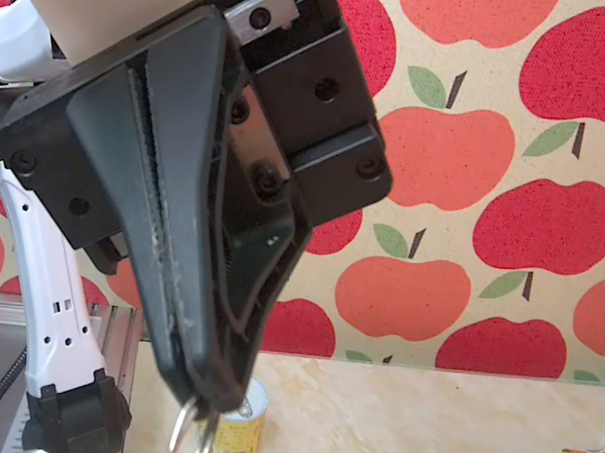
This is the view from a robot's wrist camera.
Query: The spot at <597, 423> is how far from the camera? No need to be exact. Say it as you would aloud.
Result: eighty-four centimetres
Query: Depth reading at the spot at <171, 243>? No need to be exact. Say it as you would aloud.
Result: eleven centimetres
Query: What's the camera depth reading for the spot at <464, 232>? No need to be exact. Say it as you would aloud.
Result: eighty-five centimetres
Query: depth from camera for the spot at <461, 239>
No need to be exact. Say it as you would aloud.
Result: eighty-five centimetres
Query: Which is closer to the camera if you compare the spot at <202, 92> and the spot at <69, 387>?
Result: the spot at <202, 92>
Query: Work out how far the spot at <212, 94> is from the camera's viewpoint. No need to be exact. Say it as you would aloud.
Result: twelve centimetres
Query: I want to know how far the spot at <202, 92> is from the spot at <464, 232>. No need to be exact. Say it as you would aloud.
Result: seventy-six centimetres
